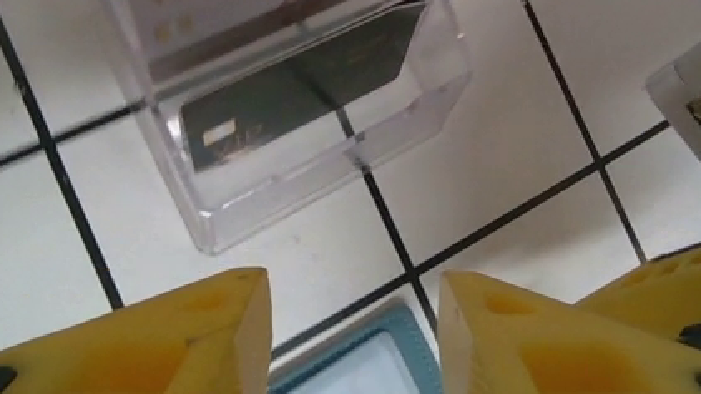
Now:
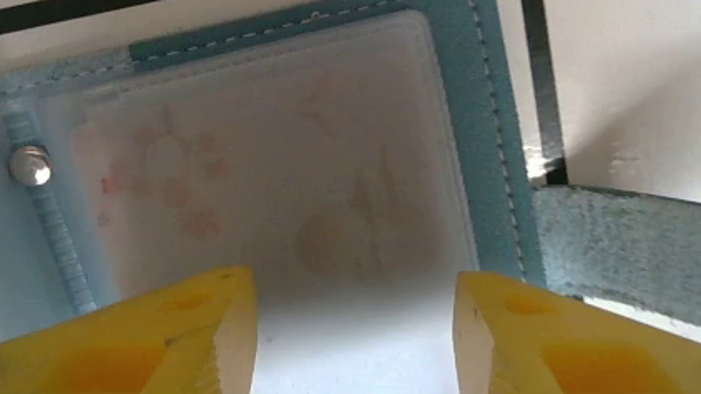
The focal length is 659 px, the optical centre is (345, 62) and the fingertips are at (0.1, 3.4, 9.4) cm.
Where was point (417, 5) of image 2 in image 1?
[384, 328]
